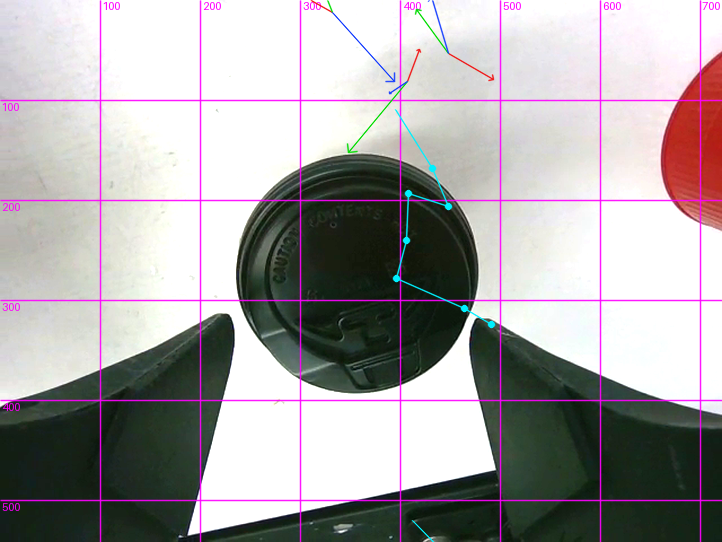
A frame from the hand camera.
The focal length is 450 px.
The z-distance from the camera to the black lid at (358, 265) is 0.15 m.
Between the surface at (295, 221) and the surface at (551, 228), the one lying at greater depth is the surface at (551, 228).
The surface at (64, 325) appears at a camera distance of 0.27 m.
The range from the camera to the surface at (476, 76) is 0.22 m.
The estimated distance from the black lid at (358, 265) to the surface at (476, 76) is 0.13 m.
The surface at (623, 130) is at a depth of 0.23 m.
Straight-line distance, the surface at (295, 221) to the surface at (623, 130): 0.19 m.
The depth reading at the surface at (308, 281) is 0.15 m.
